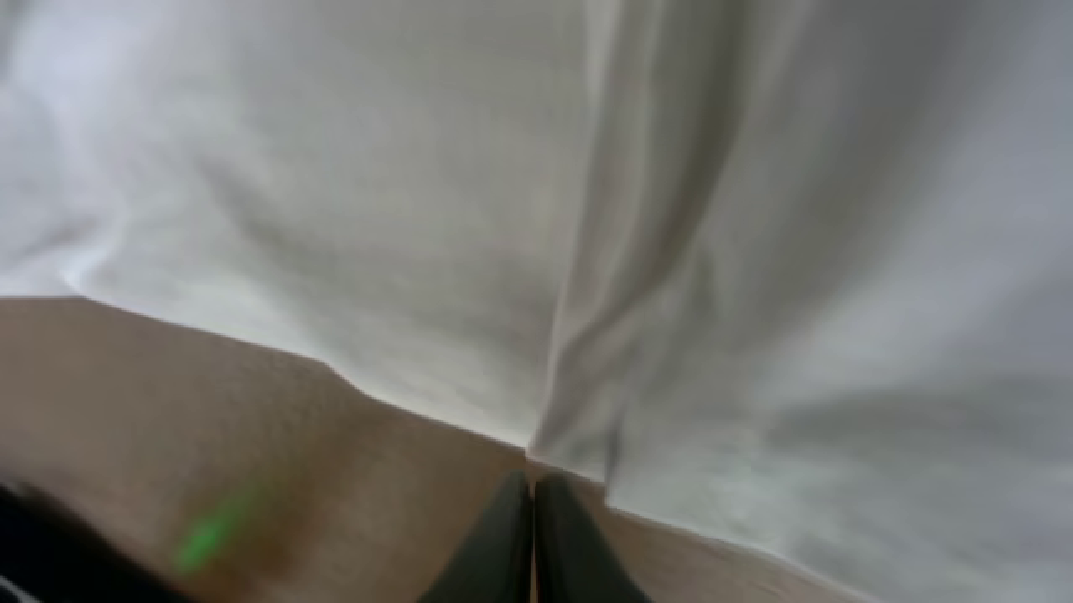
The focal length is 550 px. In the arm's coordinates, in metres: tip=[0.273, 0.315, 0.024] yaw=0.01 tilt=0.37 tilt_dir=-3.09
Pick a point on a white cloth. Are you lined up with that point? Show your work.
White cloth: pixel (311, 175)
Where the gripper would land: (574, 414)
Error right in the picture ≈ -0.063 m
Error up in the picture ≈ 0.046 m
Picture right, in the arm's axes = (cos(yaw), sin(yaw)) = (cos(0.01), sin(0.01)) = (1.000, 0.010)
Picture up, in the arm's axes = (-sin(yaw), cos(yaw)) = (-0.010, 1.000)
Move = error right × picture right + error up × picture up = -0.063 × (1.000, 0.010) + 0.046 × (-0.010, 1.000) = (-0.063, 0.045) m
New position = tip + move = (0.273, 0.315) + (-0.063, 0.045) = (0.210, 0.360) m
Length of the move = √((-0.063)² + 0.045²) = 0.077 m
Lined up (within 0.02 m)? 0.077 ≥ 0.02, so no
